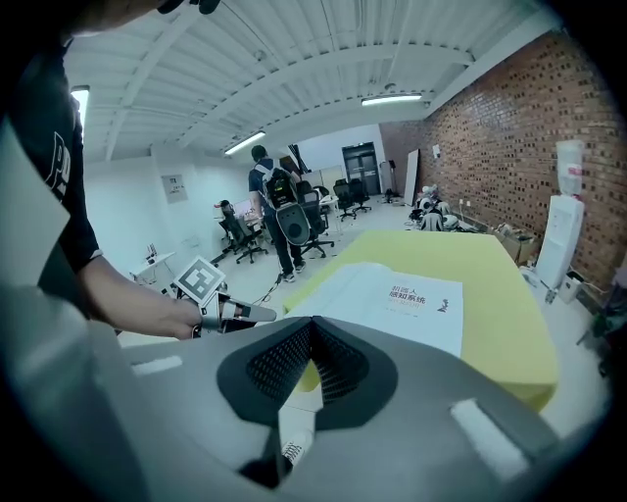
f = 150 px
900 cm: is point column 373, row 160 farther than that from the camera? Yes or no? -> no
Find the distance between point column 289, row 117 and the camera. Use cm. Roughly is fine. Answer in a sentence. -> I'd say 287 cm.
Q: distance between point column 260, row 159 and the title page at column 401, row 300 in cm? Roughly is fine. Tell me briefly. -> ~192 cm
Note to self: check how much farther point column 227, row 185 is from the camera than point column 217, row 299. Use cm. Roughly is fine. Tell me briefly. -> 357 cm.
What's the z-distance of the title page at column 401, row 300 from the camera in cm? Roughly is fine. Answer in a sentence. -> The depth is 27 cm.
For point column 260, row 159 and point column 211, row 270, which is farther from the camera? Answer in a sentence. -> That would be point column 260, row 159.
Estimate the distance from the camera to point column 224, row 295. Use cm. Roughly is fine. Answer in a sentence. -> Its depth is about 22 cm.
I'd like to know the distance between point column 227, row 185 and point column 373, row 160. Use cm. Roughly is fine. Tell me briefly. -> Close to 527 cm.
